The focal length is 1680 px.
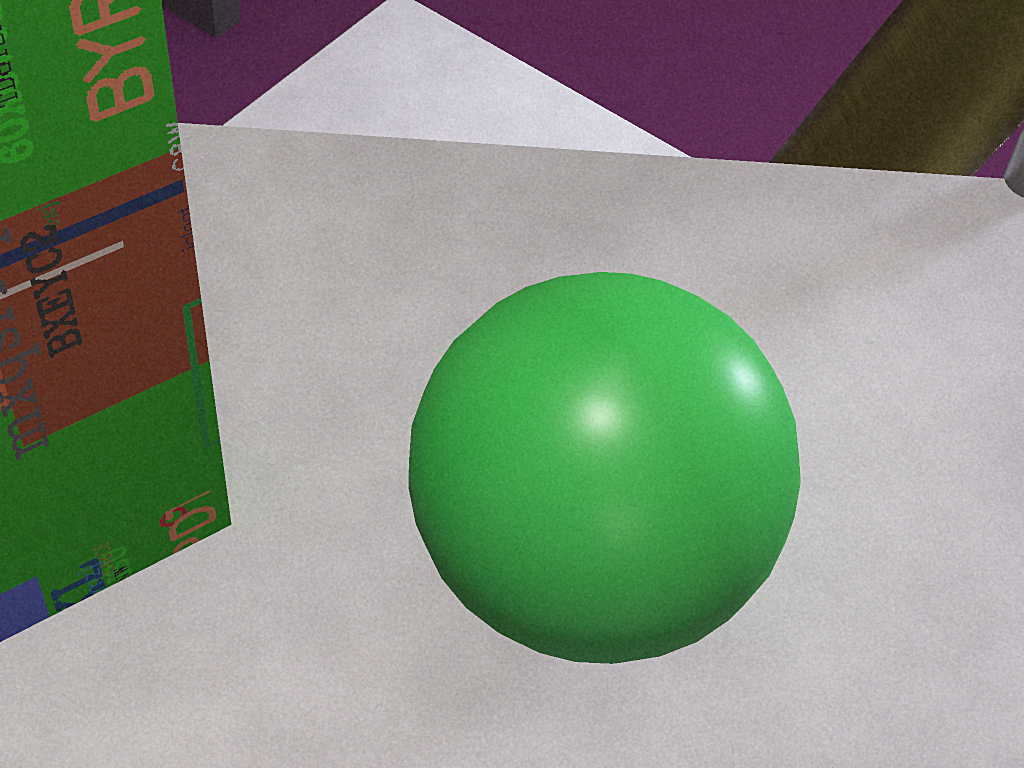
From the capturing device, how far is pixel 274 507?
1.140 ft

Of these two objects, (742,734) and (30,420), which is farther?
(742,734)

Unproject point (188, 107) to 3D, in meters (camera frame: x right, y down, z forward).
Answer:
(-0.394, -0.337, 2.052)

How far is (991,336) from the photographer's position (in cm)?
38.7

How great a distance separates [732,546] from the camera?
0.287m

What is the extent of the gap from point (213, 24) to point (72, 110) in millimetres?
1938

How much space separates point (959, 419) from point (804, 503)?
0.144 feet

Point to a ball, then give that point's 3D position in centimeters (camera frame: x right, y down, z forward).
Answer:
(604, 467), at (1.5, 1.4, 27.8)

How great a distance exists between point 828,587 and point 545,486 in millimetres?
91

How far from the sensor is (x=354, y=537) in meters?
0.344

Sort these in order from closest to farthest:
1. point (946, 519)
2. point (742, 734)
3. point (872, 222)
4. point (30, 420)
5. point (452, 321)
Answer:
point (30, 420) → point (742, 734) → point (946, 519) → point (452, 321) → point (872, 222)

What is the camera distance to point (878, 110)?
1.686 ft

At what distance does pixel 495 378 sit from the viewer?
28.9 cm

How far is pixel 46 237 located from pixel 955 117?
1.068 ft

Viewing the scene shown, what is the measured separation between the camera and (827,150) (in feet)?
1.735

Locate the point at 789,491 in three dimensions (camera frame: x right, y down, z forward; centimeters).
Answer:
(4.9, 1.9, 29.7)

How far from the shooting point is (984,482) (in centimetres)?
36.2

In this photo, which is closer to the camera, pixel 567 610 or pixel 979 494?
pixel 567 610
